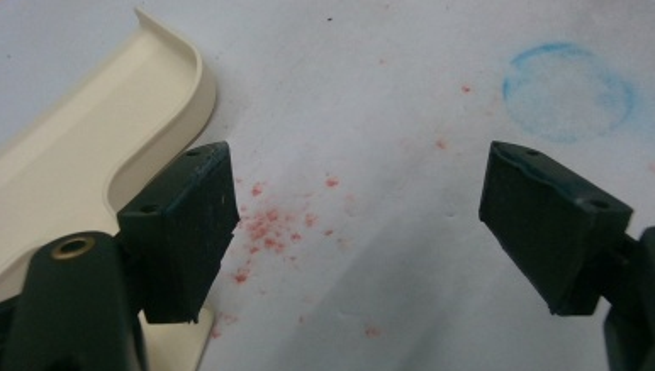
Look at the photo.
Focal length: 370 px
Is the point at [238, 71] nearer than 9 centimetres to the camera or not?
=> no
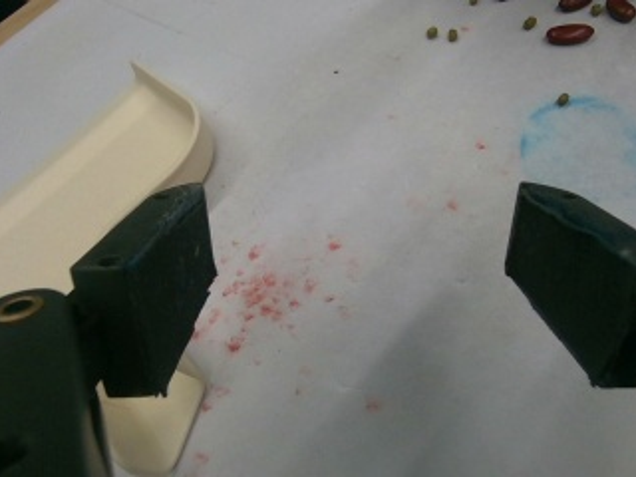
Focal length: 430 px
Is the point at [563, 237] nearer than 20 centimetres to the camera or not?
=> yes
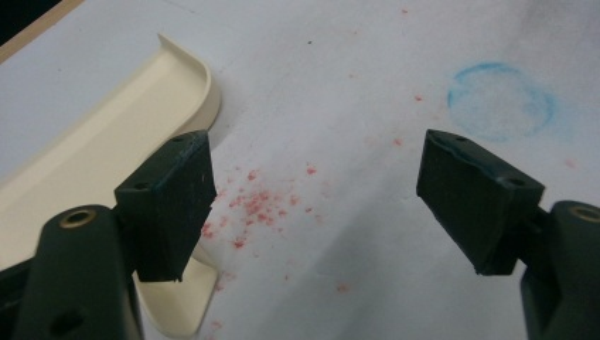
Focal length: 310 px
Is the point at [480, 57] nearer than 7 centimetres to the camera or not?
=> no
